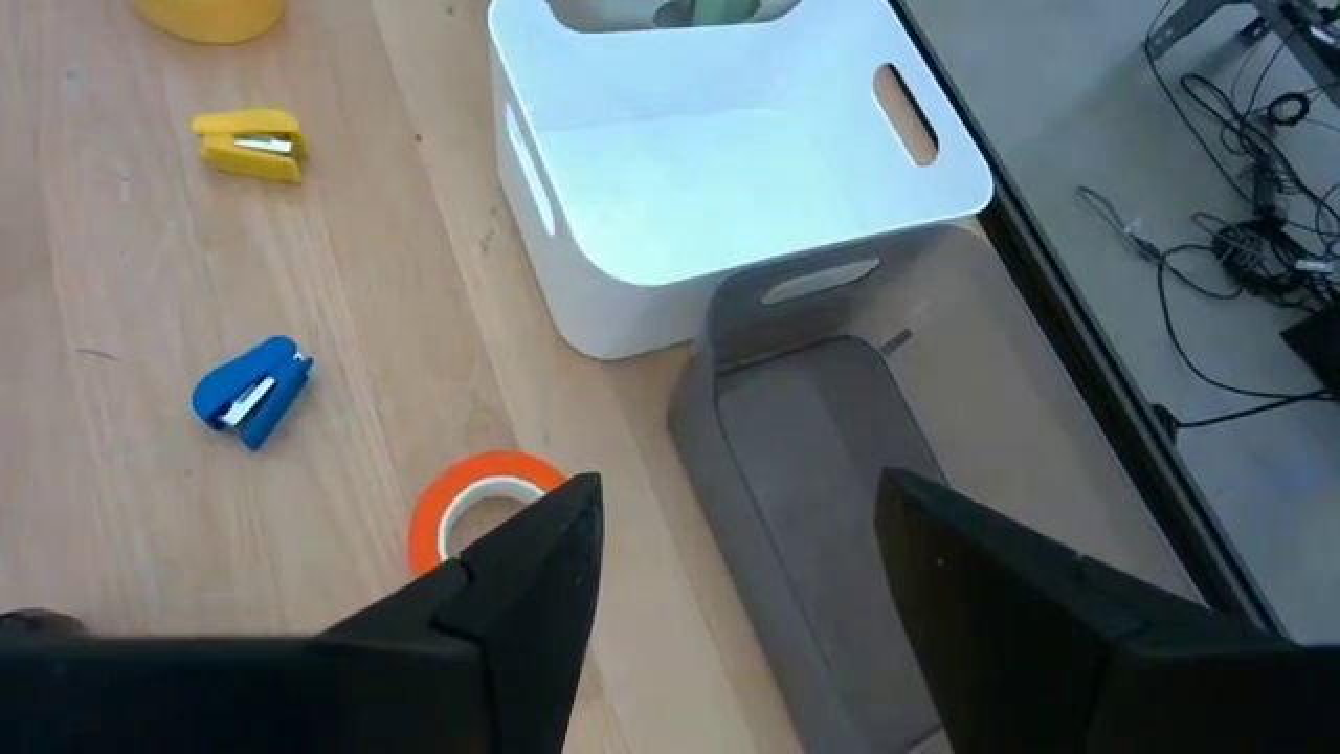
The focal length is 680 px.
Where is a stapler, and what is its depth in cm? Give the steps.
Location: (243, 394)
Endpoints: (219, 430), (284, 338)
Size in the image = √((284 − 219)² + (430 − 338)²) = 113 px
Actual size ≈ 3.9 cm
Depth = focal length × actual size / size in the image = 680 × 3.9 / 113 = 23.5 cm
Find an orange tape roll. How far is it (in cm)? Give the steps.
Location: (509, 474)
Endpoints: (409, 539), (533, 457)
Size in the image = √((533 − 409)² + (539 − 457)²) = 149 px
Actual size ≈ 5.0 cm
Depth = focal length × actual size / size in the image = 680 × 5.0 / 149 = 22.8 cm
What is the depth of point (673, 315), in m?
0.263
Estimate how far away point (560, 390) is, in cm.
28.9
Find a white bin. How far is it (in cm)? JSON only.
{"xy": [704, 156], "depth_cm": 35.8}
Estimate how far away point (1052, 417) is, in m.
0.276
